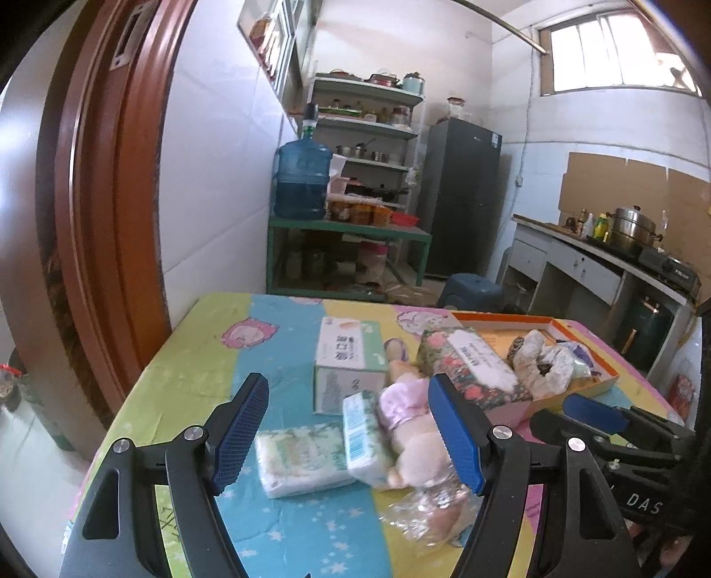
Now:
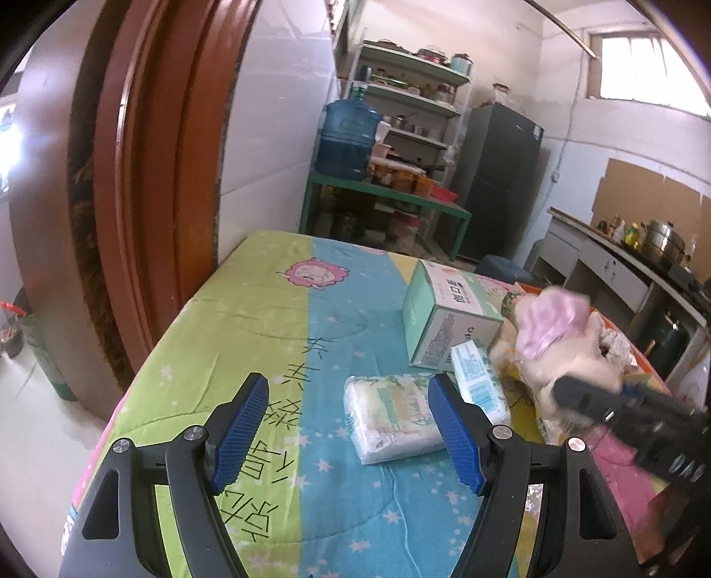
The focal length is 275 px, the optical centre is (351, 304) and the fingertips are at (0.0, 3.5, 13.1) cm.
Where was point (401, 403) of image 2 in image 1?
[295, 452]
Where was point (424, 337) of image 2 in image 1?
[316, 391]
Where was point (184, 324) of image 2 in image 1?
[140, 389]
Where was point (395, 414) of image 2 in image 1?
[289, 461]
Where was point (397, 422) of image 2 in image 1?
[290, 467]
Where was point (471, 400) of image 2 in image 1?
[349, 447]
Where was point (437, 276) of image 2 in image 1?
[328, 335]
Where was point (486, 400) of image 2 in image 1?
[358, 447]
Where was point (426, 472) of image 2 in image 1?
[310, 504]
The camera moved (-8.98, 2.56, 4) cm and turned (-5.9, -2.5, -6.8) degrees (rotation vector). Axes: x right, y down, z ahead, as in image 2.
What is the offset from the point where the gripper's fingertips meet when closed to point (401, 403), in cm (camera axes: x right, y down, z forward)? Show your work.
In image 1: (295, 452)
Lens distortion: too large to triangulate
Depth: about 16.6 cm
Right of the camera: about 3.3 cm
Down from the camera: about 6.3 cm
Offset = (right, down, depth) - fingertips = (3.3, 6.3, 16.6) - (0.0, 3.5, 13.1) = (3.3, 2.8, 3.5) cm
Between the fingers? no
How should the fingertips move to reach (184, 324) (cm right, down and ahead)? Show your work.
In image 1: (140, 389)
Lens distortion: too large to triangulate
Depth: about 21.2 cm
Right of the camera: about -14.8 cm
Down from the camera: about 1.8 cm
Offset = (right, down, depth) - fingertips = (-14.8, 1.8, 21.2) - (0.0, 3.5, 13.1) = (-14.8, -1.7, 8.1) cm
Between the fingers? no
